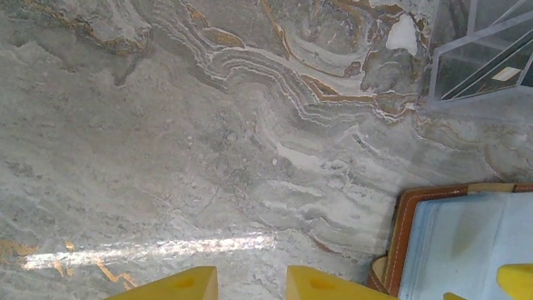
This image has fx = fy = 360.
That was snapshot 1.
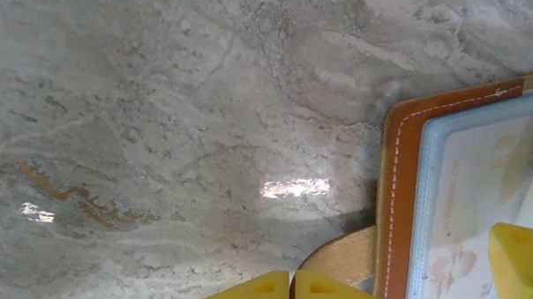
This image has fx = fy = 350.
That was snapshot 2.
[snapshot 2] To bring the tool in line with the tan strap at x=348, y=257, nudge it right.
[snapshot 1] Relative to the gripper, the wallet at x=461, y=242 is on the right.
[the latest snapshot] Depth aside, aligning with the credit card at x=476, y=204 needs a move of 0.066 m right and 0.005 m up.
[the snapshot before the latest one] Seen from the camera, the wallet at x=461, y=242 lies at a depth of 0.218 m.
